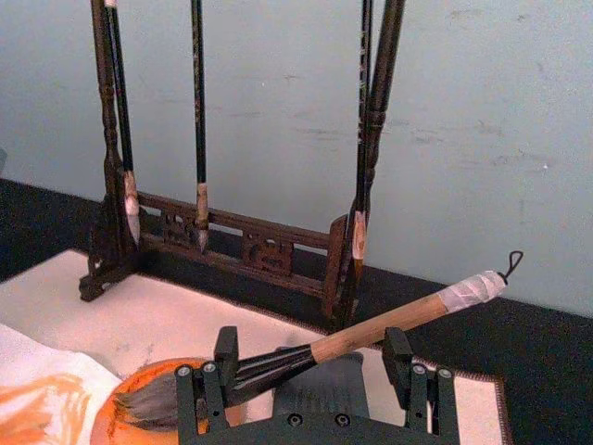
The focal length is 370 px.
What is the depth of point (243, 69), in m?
0.446
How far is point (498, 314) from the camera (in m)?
0.384
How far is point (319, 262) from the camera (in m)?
0.474
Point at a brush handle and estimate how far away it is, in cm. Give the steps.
Pixel: (480, 287)
Edges: (312, 351), (504, 279)
Size in the image = √((504 − 312)² + (351 − 279)²) = 205 px
True size ≈ 11.6 cm
Depth = focal length × true size / size in the image = 370 × 11.6 / 205 = 20.9 cm
